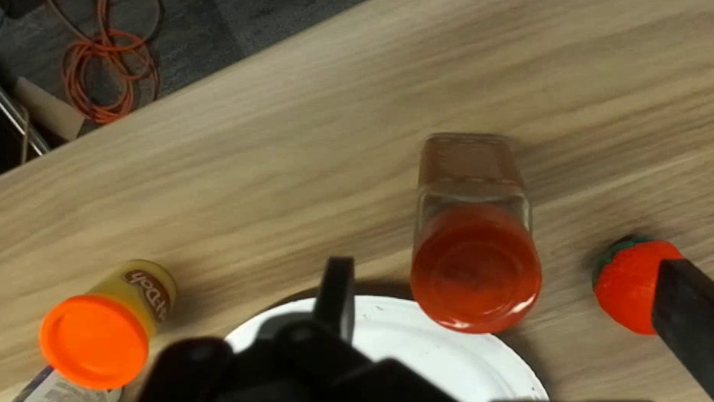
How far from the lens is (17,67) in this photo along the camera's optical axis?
4.772 feet

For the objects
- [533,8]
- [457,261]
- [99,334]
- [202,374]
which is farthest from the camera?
[99,334]

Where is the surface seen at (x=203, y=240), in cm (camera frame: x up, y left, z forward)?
(-2.2, 8.4, 31.7)

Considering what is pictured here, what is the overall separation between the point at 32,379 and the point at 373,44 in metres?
0.272

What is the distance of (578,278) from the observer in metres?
0.294

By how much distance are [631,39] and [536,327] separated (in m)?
0.160

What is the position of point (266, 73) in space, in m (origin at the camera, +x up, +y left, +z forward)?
(0.062, 0.043, 0.276)

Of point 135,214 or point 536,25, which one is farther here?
point 135,214

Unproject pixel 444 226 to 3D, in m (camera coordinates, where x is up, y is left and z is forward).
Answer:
(-0.008, -0.029, 0.185)

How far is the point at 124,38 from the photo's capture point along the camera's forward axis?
1386 mm

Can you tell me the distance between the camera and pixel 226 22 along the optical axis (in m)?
1.334

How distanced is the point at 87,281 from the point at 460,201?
9.51 inches

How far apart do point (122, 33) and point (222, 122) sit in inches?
49.13

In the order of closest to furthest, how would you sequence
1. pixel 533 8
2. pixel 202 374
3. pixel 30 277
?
pixel 202 374, pixel 533 8, pixel 30 277

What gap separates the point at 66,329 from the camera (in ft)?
0.938

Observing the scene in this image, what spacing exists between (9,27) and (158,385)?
1604 mm

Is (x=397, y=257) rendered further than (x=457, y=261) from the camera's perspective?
Yes

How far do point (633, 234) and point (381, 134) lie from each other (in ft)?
0.459

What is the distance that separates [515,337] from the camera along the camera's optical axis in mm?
314

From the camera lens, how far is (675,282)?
0.462ft

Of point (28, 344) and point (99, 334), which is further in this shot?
point (28, 344)

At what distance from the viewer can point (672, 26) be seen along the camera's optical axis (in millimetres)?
241

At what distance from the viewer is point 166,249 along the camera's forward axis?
323mm
